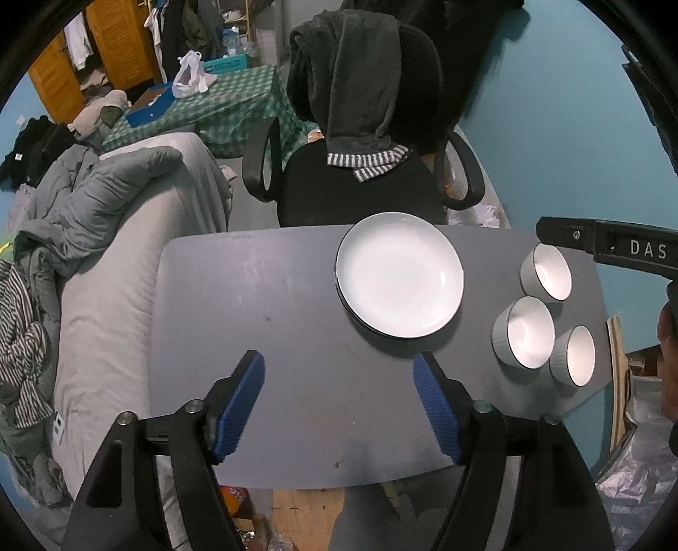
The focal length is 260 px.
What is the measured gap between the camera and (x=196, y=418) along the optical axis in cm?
7.0

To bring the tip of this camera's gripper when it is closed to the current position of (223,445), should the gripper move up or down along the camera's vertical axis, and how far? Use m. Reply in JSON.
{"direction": "down", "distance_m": 0.017}

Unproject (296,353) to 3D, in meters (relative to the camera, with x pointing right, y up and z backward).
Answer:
(-0.053, -0.087, -0.324)

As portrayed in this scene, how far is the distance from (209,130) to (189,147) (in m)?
0.453

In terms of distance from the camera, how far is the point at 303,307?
345 mm

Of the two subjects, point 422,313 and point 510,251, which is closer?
point 422,313

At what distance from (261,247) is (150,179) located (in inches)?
25.49

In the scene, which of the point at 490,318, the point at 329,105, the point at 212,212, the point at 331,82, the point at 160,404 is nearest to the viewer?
the point at 160,404

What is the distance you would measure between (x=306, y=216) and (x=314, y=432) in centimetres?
51.0

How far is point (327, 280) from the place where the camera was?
36.0 cm

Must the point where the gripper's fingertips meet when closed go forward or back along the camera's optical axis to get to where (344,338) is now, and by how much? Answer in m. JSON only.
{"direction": "forward", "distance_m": 0.205}

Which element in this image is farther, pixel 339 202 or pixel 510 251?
pixel 339 202

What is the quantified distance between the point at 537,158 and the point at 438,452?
831mm

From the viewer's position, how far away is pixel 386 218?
343 mm

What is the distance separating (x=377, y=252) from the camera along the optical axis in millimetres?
352

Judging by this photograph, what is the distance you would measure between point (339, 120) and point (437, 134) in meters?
0.320

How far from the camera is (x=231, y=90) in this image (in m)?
1.028

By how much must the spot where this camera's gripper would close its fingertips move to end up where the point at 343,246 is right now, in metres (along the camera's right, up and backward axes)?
(0.006, 0.084, -0.194)

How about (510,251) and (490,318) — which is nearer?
(490,318)

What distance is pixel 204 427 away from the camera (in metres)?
0.071

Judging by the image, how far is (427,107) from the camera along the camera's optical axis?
1.979ft

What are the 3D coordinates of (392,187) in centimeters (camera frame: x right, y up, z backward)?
(15.4, 28.1, -69.9)

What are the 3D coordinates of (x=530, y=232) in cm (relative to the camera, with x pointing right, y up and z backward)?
(39.7, 10.9, -42.4)

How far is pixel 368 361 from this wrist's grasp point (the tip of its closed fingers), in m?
0.211

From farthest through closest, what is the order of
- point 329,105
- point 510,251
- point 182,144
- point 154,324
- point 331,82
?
point 182,144 → point 329,105 → point 331,82 → point 510,251 → point 154,324

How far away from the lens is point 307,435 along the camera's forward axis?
29.0 cm

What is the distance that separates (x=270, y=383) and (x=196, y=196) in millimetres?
846
